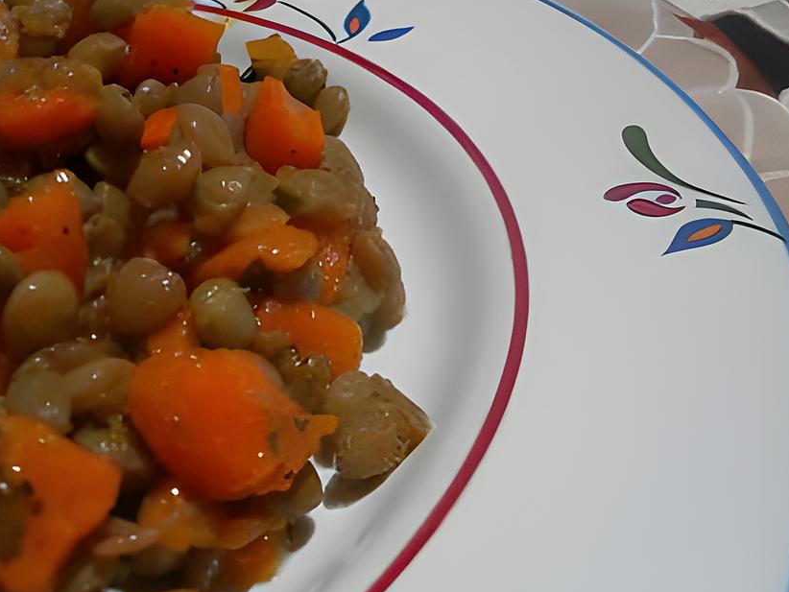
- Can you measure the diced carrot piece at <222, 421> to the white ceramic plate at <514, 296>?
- Roughly 0.049 m.
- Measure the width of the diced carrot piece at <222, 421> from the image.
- It's about 0.015 m across.
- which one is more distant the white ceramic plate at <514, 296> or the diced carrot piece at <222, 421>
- The white ceramic plate sits farther back.
